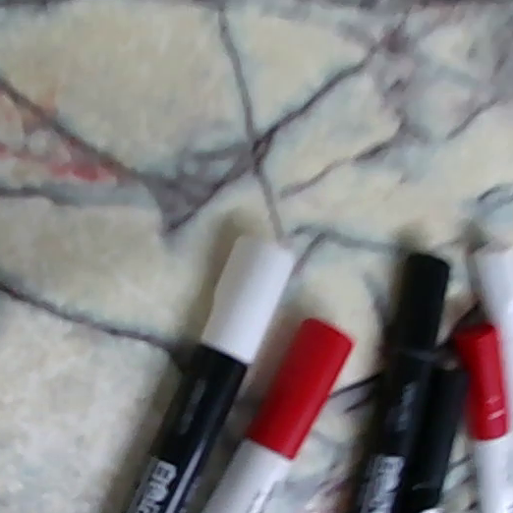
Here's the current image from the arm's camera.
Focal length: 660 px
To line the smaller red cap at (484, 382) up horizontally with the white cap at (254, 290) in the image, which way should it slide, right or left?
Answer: left
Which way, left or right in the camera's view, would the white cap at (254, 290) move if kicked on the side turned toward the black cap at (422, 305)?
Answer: left
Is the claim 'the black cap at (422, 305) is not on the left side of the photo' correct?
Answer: yes
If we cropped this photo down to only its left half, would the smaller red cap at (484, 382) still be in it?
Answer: no
